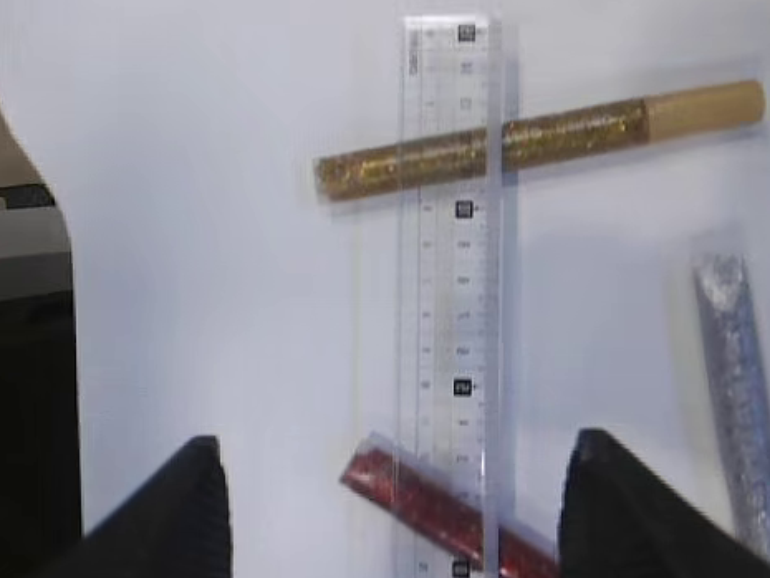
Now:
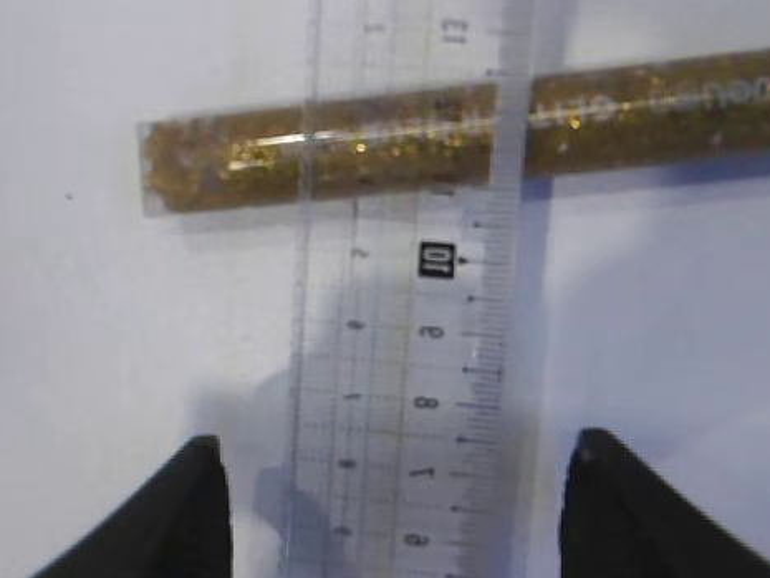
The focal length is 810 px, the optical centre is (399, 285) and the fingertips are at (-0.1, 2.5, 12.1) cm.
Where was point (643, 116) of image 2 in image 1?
[554, 136]
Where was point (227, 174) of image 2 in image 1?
[360, 180]
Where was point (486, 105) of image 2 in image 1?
[482, 136]
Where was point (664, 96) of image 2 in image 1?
[563, 127]
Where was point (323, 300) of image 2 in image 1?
[409, 241]
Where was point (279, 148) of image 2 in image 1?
[385, 166]
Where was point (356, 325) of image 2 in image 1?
[426, 254]
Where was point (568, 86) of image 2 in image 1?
[520, 125]
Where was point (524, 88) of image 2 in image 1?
[499, 129]
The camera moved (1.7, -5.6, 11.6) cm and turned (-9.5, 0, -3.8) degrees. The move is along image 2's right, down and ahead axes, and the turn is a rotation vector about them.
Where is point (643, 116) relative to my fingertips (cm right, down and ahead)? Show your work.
Same point in image 1: (554, 136)
Lens distortion: small
Corrected for the turn = (554, 136) rotated by (9.5, 0, 3.8) degrees = (576, 3)
Shift in y = 3 - 116 = -113 px
Pixels from centre = 3 - 285 = -282 px
Depth = (focal length * move down - pixels from centre * move ahead) / shift = (810 * (-5.6) - (-282) * 11.6) / (-113) = (-4536 - (-3271.2)) / (-113) = -1264.8 / (-113) = 11.2 cm
Right of the camera = (x - centre x) * depth / focal length = (643 - 399) * 11.2 / 810 = 3.4 cm
Down from the camera = (y - centre y) * depth / focal length = (116 - 285) * 11.2 / 810 = -2.3 cm
Offset = (right, down, depth) - fingertips = (3.4, -2.3, 11.2) - (-0.1, 2.5, 12.1) = (3.5, -4.8, -0.9) cm
Between the fingers? no
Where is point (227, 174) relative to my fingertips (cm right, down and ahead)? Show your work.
Same point in image 1: (360, 180)
Lens distortion: small
Corrected for the turn = (360, 180) rotated by (9.5, 0, 3.8) degrees = (370, 37)
Shift in x = 370 - 227 = 143 px
Pixels from centre = 370 - 399 = -29 px
Depth = (focal length * move right - pixels from centre * move ahead) / shift = (810 * 1.7 - (-29) * 11.6) / 143 = (1377 - (-336.4)) / 143 = 1713.4 / 143 = 12.0 cm
Right of the camera = (x - centre x) * depth / focal length = (227 - 399) * 12.0 / 810 = -2.5 cm
Down from the camera = (y - centre y) * depth / focal length = (174 - 285) * 12.0 / 810 = -1.6 cm
Offset = (right, down, depth) - fingertips = (-2.5, -1.6, 12.0) - (-0.1, 2.5, 12.1) = (-2.4, -4.1, -0.1) cm
Between the fingers? no
